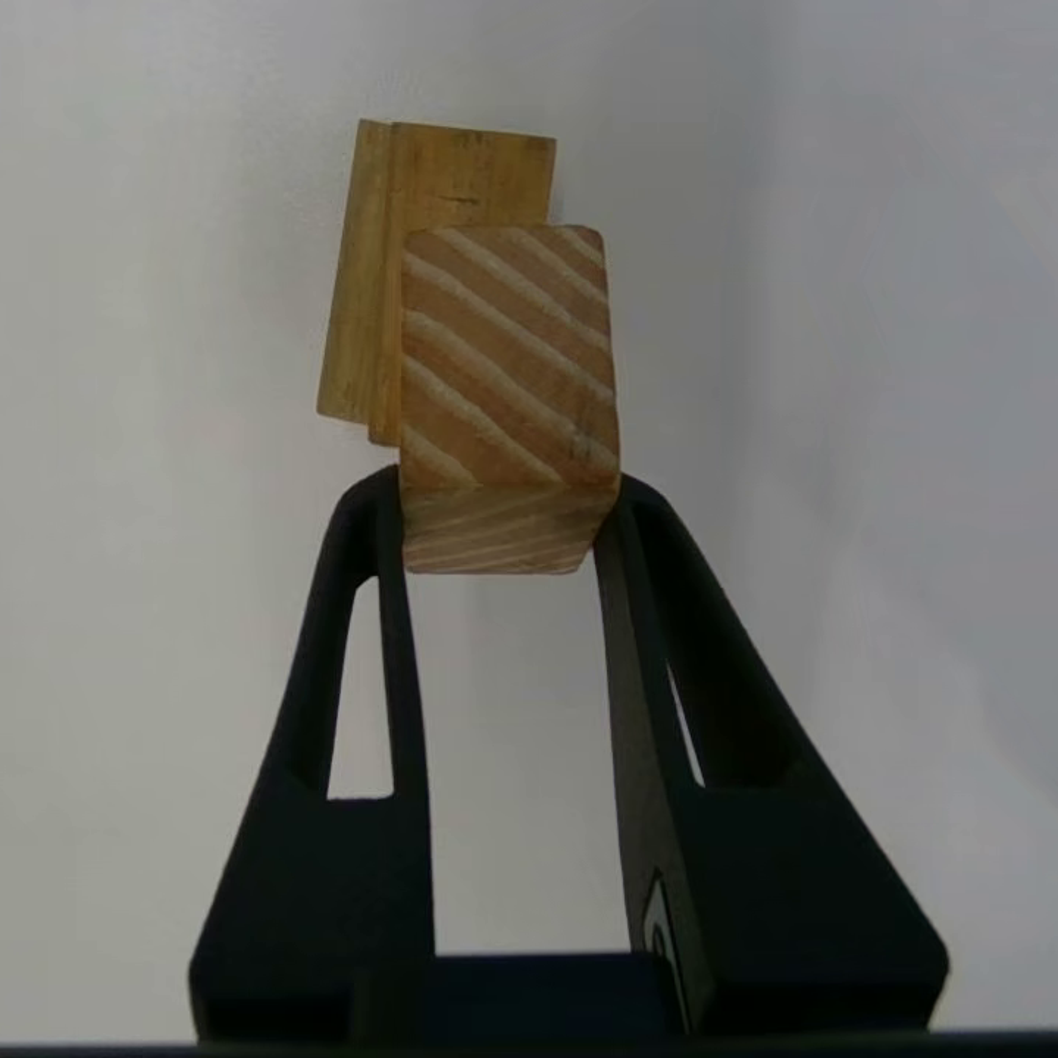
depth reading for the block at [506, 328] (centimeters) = 10.9
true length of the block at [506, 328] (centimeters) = 4.3
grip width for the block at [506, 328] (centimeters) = 2.4
